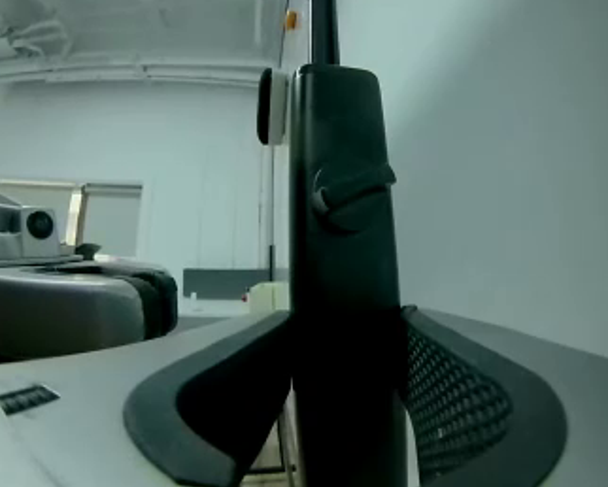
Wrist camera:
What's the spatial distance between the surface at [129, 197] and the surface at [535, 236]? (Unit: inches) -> Approx. 105 inches
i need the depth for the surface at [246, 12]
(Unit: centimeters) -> Approx. 198 centimeters
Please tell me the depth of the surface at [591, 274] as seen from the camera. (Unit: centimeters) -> Approx. 20 centimeters
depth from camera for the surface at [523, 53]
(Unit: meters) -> Approx. 0.23 meters
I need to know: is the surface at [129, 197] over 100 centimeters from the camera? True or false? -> True
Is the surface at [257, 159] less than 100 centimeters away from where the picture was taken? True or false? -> False
